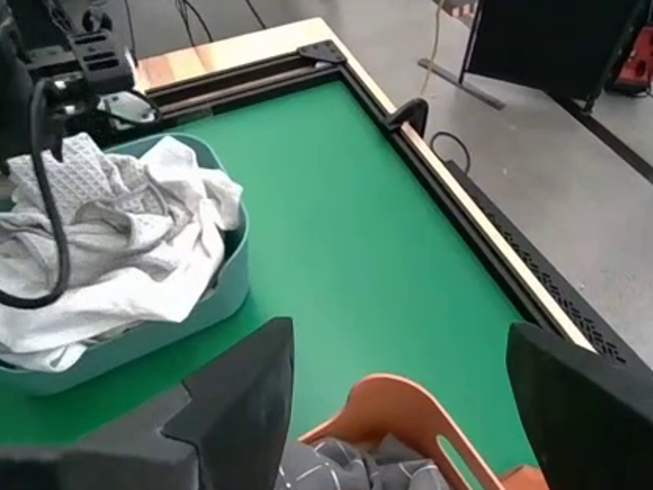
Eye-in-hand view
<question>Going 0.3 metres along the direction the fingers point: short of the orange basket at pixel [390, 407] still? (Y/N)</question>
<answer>N</answer>
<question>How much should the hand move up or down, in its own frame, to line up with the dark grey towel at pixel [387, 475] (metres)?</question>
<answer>0.237 metres down</answer>
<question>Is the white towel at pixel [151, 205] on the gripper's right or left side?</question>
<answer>left</answer>
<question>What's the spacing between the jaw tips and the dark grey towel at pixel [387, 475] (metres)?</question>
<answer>around 0.314 metres</answer>
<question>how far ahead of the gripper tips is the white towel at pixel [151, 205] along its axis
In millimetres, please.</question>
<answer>around 379 millimetres</answer>
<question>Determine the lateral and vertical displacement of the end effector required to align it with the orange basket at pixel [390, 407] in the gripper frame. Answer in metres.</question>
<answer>0.014 metres right, 0.202 metres down</answer>
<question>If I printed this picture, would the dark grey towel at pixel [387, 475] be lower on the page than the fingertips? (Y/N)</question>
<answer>Y</answer>
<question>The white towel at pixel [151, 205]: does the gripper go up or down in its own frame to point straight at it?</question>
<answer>down</answer>
